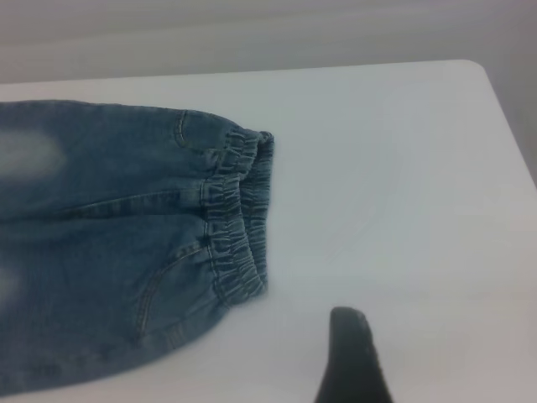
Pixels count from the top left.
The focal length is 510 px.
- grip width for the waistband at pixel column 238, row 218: 6.4cm
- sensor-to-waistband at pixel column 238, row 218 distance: 54.1cm
